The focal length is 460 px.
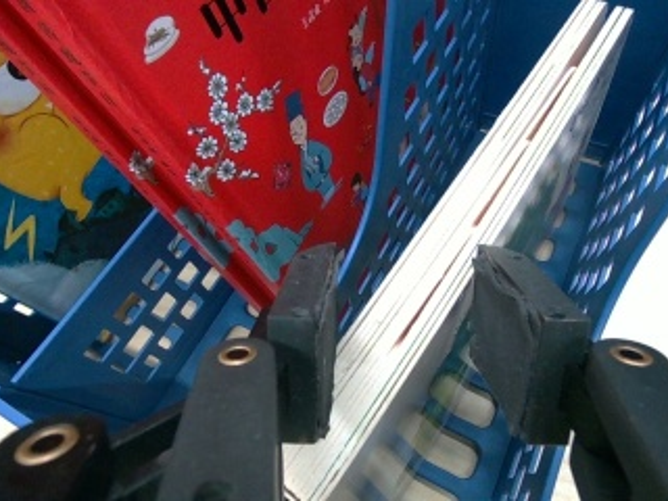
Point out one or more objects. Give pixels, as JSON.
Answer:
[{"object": "white-edged book", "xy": [468, 241]}]

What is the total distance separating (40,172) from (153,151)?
0.337 feet

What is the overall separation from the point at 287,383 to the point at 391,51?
9.4 centimetres

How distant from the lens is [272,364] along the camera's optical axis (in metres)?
0.068

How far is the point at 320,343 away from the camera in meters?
0.075

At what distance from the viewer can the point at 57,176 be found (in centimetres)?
20.4

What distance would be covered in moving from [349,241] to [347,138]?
0.162 ft

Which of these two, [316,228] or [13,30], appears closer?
[13,30]

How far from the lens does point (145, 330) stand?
0.831ft

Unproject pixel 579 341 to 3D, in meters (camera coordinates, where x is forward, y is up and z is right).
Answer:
(0.069, -0.014, 0.039)

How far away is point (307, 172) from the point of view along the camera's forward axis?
175mm

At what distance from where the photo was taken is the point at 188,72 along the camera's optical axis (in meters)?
0.122

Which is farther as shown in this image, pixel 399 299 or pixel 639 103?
pixel 639 103

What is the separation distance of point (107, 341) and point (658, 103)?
246 mm

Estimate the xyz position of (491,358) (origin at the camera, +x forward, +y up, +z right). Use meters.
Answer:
(0.088, -0.021, 0.031)

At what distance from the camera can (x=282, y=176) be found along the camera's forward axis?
0.164m

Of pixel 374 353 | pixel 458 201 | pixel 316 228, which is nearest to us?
pixel 374 353

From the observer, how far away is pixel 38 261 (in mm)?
210
